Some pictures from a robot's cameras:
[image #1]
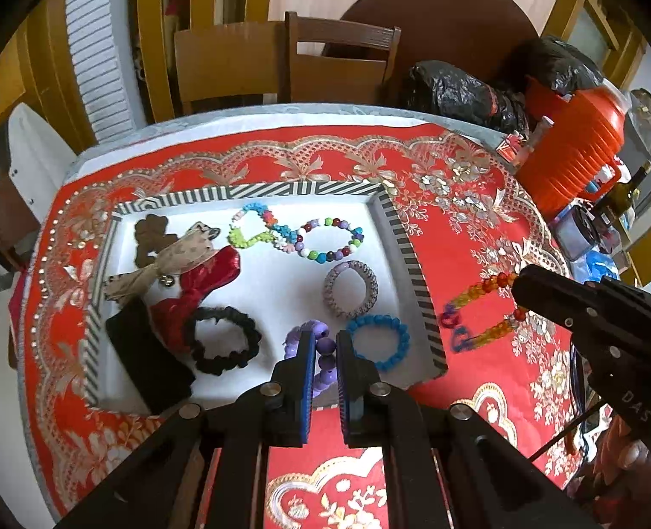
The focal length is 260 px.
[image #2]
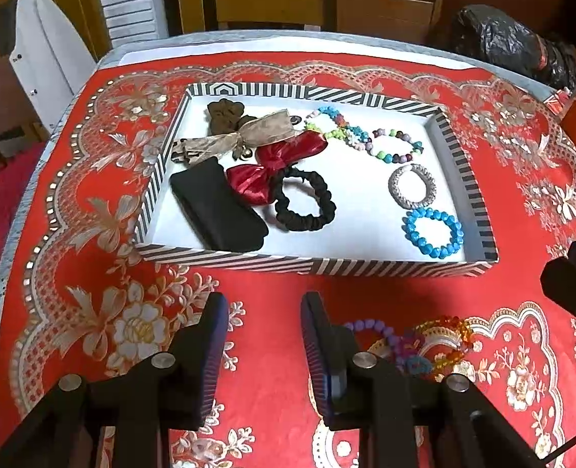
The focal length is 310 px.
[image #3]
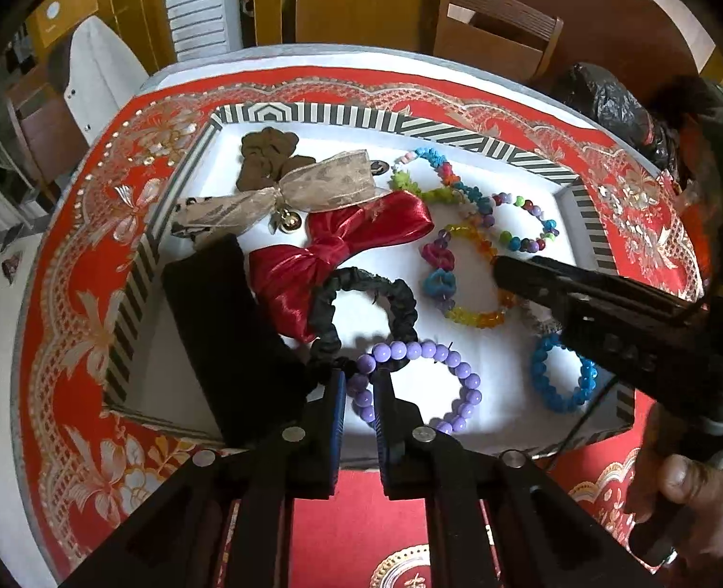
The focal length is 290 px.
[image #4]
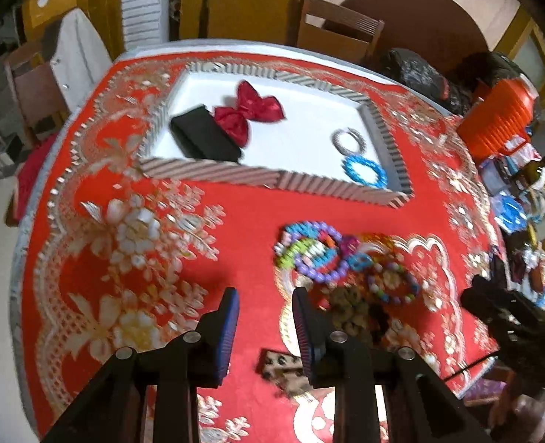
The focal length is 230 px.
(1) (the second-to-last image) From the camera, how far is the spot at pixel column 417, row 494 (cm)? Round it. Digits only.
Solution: 6
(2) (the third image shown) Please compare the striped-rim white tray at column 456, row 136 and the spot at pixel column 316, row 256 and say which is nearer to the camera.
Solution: spot at pixel column 316, row 256
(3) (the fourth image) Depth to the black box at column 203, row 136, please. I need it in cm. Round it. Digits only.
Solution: 22
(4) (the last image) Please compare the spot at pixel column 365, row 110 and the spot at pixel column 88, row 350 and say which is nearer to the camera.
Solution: spot at pixel column 88, row 350
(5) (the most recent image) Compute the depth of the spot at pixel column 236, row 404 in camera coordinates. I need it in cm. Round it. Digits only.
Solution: 15
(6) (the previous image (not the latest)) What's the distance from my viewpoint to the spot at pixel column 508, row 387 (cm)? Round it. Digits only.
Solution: 16
